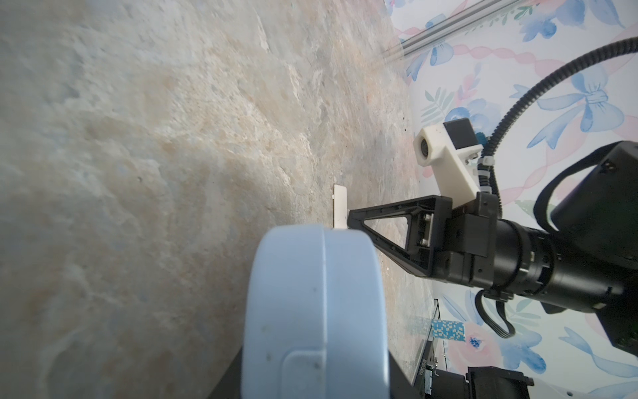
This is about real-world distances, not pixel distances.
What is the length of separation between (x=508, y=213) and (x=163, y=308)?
29.51 inches

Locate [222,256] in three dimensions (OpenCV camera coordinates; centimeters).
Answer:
(-4.6, 2.5, 11.2)

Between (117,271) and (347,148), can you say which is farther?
(347,148)

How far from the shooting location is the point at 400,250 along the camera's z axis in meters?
0.199

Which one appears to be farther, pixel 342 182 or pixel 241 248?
pixel 342 182

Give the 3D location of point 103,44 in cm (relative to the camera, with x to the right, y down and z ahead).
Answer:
(-7.8, -5.5, 8.2)

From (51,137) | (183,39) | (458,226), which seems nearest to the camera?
(51,137)

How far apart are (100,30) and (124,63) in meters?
0.011

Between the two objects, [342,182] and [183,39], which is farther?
[342,182]

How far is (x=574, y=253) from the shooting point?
175 millimetres

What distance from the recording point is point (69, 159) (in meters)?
0.072

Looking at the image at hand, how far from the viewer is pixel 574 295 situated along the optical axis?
173 millimetres

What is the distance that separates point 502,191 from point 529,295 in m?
0.528

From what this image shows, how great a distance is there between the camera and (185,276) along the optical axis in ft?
0.316

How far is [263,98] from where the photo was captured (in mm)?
149

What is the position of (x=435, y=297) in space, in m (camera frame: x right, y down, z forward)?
(0.355, 0.257, 0.652)

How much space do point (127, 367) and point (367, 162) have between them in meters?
0.285

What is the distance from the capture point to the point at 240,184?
125 millimetres

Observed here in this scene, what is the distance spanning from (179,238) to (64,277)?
0.113 feet

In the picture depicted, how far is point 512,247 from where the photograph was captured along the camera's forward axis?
0.179m

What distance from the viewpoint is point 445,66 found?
673 millimetres

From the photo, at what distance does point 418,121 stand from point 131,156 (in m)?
0.780

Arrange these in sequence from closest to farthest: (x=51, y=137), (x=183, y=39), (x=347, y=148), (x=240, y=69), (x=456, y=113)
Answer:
1. (x=51, y=137)
2. (x=183, y=39)
3. (x=240, y=69)
4. (x=347, y=148)
5. (x=456, y=113)
